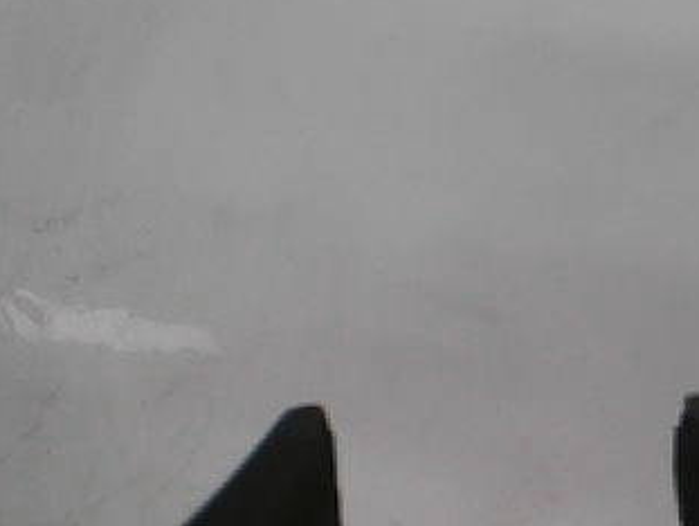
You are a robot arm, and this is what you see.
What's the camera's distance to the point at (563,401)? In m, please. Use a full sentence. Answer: The point at (563,401) is at a depth of 0.274 meters.
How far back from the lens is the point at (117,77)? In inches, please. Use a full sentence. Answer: From the viewpoint of this photo, the point at (117,77) is 12.6 inches away.
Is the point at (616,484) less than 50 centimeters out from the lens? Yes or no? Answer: Yes.
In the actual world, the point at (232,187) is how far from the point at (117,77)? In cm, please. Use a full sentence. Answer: The real-world distance between the point at (232,187) and the point at (117,77) is approximately 4.7 centimeters.
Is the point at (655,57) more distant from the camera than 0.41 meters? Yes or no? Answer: No.
